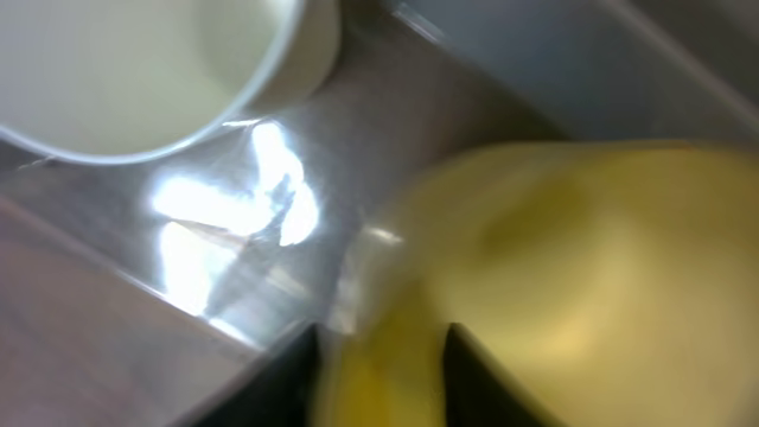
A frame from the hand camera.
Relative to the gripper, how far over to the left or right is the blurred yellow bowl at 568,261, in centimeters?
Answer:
7.6 cm to the right or so.
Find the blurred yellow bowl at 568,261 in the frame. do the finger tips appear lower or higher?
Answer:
The finger tips are lower in the frame.
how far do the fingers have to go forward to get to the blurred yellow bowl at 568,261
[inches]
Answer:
Approx. 2.3 in.
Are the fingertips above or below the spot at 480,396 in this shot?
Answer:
The fingertips appear above the spot at 480,396 in the shot.
